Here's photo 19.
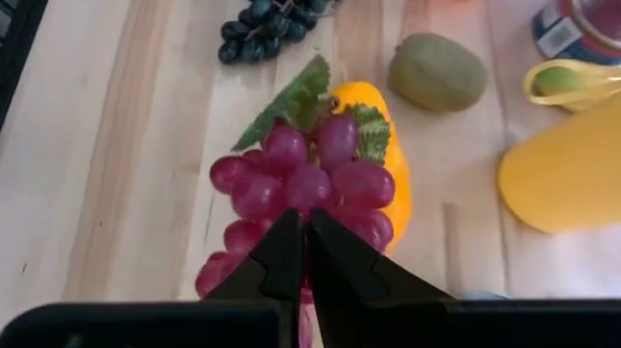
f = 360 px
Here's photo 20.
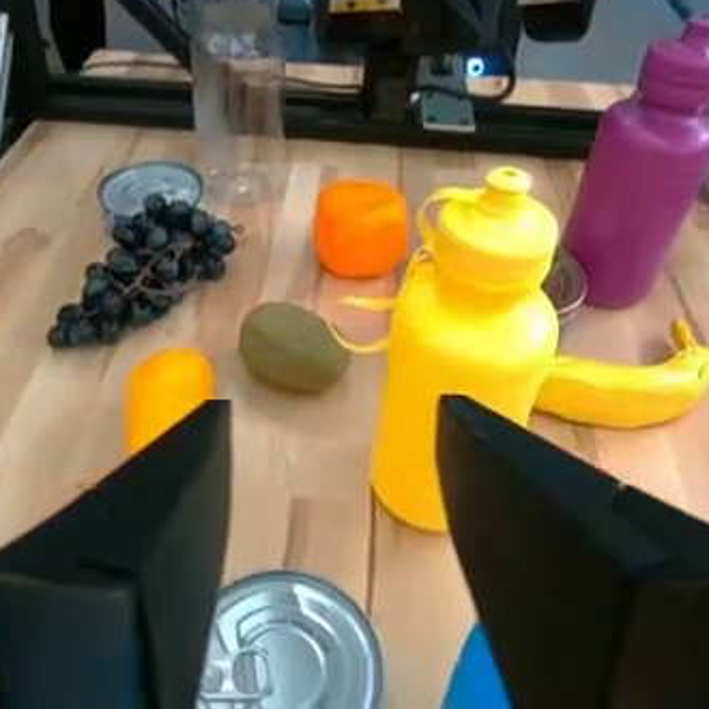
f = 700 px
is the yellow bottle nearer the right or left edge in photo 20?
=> right
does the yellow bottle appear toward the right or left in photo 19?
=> right
